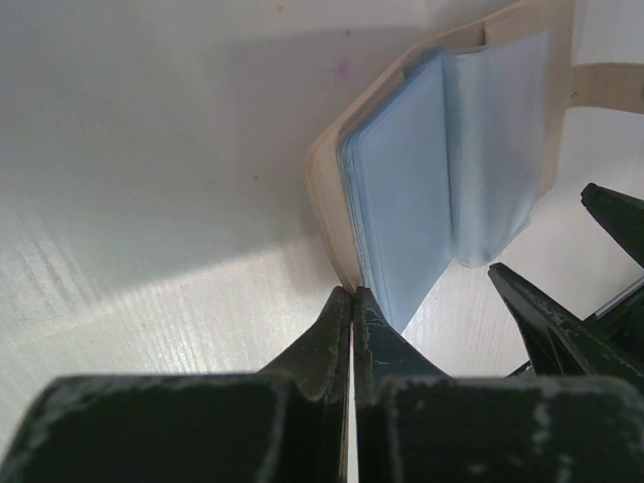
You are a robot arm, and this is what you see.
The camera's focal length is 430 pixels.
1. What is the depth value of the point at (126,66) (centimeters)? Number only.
11.0
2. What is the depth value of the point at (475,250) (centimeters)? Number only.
18.6
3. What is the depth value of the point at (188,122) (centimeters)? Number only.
12.4
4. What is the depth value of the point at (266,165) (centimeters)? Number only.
14.2
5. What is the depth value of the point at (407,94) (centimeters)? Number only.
13.3
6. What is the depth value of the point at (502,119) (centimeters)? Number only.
15.8
